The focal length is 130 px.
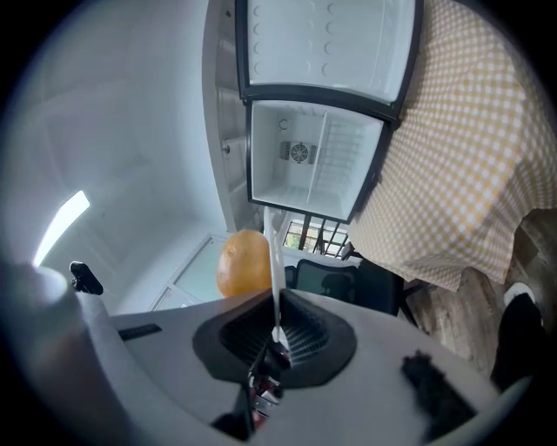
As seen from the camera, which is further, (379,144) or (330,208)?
(330,208)

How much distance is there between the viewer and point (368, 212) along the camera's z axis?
1.427ft

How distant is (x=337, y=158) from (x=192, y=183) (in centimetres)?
190.1

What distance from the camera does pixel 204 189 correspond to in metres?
1.648

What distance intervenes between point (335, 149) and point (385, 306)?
864mm

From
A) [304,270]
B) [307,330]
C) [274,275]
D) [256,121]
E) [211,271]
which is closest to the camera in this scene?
[307,330]

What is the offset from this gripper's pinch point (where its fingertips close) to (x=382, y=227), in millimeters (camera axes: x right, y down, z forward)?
(308, -37, 224)

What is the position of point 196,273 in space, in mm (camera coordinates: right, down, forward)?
(-1077, 659, 1443)

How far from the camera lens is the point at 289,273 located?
1.251m

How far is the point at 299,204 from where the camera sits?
54.3 centimetres

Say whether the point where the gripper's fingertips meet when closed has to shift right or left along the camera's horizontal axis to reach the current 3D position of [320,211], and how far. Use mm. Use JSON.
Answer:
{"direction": "right", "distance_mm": 171}

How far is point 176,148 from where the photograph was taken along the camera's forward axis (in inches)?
53.32

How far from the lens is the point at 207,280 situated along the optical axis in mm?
1405

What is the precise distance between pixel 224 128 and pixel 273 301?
12.881ft

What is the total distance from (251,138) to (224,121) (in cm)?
352.9

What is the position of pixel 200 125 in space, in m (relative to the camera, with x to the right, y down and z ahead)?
(-0.869, -1.049, 1.103)

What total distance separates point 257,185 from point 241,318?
53.4 cm

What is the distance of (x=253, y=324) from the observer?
0.245 ft

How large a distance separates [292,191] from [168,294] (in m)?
1.798

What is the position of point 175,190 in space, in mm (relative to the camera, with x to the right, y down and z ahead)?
(-1783, -544, 1841)

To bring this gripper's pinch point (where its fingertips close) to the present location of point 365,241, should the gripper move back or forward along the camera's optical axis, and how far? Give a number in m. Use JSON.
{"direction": "forward", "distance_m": 0.318}

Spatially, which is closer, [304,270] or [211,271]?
[304,270]

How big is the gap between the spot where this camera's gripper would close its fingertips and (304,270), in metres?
1.205

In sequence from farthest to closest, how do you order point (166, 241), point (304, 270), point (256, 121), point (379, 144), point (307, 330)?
1. point (166, 241)
2. point (304, 270)
3. point (256, 121)
4. point (379, 144)
5. point (307, 330)

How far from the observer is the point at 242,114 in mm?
3168

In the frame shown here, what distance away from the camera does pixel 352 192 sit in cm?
46.6

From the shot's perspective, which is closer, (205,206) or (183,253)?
(183,253)
